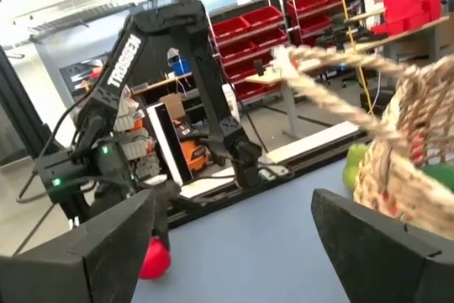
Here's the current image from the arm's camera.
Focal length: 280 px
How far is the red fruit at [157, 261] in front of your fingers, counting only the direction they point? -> Approx. 9.7 inches.
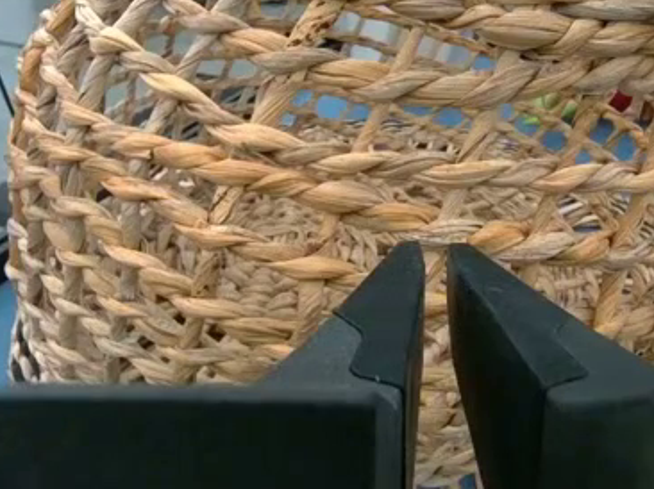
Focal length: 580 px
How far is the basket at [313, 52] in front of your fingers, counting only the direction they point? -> Approx. 1.2 inches.
